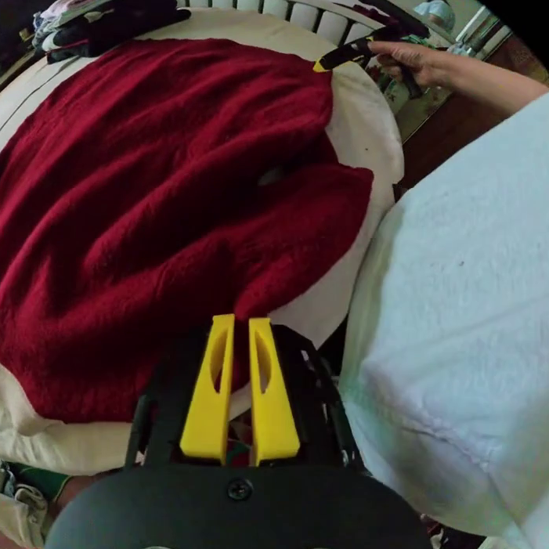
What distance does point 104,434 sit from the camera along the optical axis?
0.132m

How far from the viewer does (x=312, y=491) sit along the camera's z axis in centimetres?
3.7

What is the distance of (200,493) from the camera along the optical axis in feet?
0.107

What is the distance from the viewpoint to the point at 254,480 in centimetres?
3.8

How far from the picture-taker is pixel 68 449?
11.2cm

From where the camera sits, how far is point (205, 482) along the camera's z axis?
1.41 inches
